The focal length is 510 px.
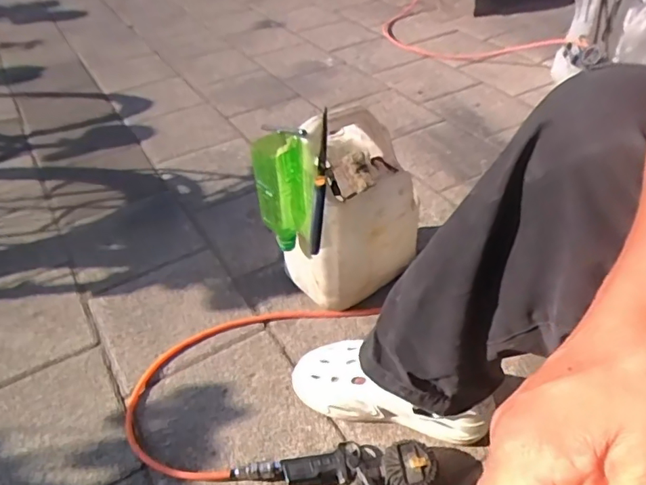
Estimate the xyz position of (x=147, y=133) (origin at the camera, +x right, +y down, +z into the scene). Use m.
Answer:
(-0.558, -0.348, 1.636)

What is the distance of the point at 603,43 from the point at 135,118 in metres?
1.51

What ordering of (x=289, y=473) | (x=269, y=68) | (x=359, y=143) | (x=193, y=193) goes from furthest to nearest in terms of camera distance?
(x=269, y=68) > (x=193, y=193) > (x=359, y=143) > (x=289, y=473)

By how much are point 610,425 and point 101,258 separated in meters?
1.06

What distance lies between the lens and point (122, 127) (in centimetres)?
169.7

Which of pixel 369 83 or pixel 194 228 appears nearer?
pixel 194 228

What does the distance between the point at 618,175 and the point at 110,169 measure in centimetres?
132.0

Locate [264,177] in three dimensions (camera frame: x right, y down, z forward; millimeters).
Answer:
(-81, -90, 709)

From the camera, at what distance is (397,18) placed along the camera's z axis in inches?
95.70

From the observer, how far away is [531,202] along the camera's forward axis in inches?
15.91

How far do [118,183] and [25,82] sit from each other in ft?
5.29

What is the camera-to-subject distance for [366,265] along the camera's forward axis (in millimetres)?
823

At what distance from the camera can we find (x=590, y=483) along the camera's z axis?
0.594 feet

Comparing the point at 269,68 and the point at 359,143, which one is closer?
the point at 359,143

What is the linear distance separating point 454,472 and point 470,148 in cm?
84.9

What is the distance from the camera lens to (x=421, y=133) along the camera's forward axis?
4.427ft

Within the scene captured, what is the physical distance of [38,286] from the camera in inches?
41.33

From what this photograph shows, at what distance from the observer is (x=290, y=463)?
2.144ft

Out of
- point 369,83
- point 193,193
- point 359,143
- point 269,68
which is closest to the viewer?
point 359,143

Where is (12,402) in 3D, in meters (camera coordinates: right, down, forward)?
(-0.500, 0.257, 0.829)

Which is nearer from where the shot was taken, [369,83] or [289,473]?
[289,473]

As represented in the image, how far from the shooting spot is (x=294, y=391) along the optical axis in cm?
75.3

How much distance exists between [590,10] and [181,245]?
56.80 inches
